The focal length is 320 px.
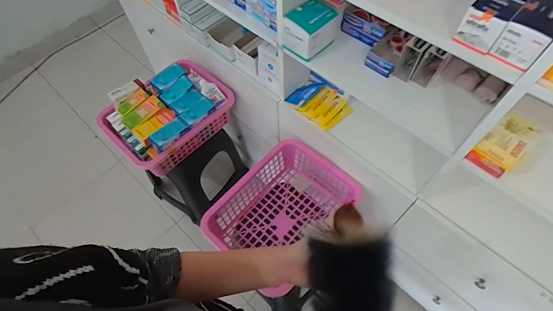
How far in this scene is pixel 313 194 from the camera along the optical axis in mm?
1082

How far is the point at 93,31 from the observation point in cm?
220.5

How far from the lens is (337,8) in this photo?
764 millimetres

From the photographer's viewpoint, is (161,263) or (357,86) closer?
(161,263)

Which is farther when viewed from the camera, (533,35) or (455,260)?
(455,260)

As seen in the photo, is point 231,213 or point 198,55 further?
point 198,55

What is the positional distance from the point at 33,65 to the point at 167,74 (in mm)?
1498

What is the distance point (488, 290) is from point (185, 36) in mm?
1281

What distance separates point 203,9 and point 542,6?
3.048 ft

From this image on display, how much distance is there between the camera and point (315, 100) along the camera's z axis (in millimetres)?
977

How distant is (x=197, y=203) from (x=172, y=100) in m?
0.53

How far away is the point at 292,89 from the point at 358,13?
0.31 metres

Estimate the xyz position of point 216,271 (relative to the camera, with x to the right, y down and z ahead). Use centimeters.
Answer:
(-8.3, 15.9, 44.0)

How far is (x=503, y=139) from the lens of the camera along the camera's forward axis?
0.59 metres

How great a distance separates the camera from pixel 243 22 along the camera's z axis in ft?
3.02

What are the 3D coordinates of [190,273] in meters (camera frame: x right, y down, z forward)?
(-0.117, 0.160, 0.433)

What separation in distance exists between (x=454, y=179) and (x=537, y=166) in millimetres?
169

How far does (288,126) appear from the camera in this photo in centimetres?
104.4

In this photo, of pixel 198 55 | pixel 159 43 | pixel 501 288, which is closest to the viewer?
pixel 501 288

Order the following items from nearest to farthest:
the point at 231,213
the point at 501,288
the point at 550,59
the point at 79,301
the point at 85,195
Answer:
the point at 79,301 < the point at 550,59 < the point at 501,288 < the point at 231,213 < the point at 85,195

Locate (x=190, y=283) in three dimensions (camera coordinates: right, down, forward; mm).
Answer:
(-116, 172, 432)

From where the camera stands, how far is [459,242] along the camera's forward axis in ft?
2.80

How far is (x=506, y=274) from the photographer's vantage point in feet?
2.56
